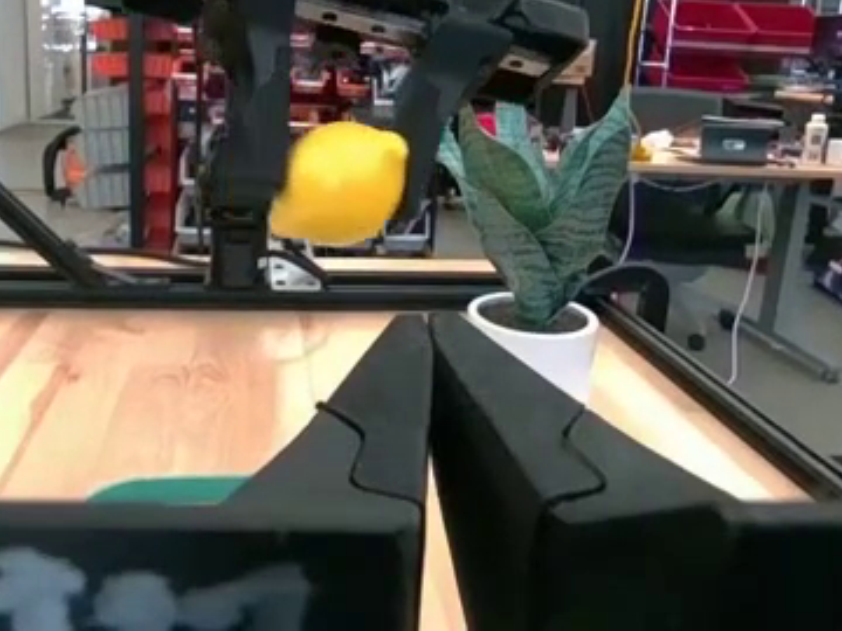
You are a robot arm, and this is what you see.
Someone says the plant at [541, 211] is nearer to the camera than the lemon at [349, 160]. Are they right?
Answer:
no
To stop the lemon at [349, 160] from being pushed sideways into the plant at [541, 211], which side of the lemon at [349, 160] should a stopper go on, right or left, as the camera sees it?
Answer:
right
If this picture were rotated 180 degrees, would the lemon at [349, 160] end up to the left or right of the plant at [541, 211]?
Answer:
right
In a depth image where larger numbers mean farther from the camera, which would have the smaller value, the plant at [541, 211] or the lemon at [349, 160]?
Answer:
the lemon
